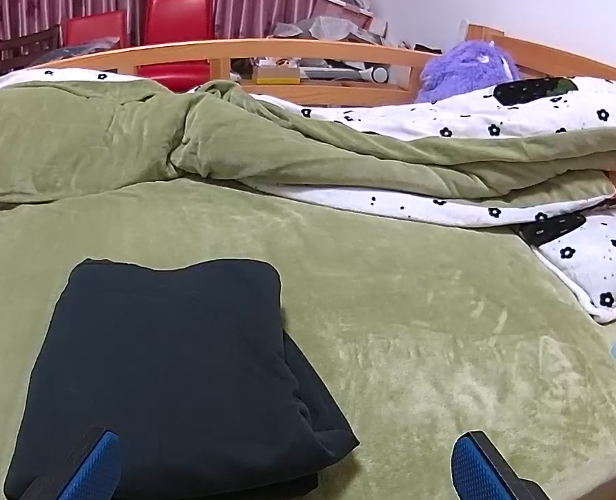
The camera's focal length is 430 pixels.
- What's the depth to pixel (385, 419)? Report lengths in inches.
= 15.1
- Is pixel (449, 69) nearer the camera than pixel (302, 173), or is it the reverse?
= pixel (302, 173)
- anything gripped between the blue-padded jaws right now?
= no, nothing between them
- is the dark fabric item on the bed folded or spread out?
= folded
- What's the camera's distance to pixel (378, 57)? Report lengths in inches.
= 50.0
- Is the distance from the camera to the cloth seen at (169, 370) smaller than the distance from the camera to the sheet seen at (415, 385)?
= Yes
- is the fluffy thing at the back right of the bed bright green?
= no, it's purple
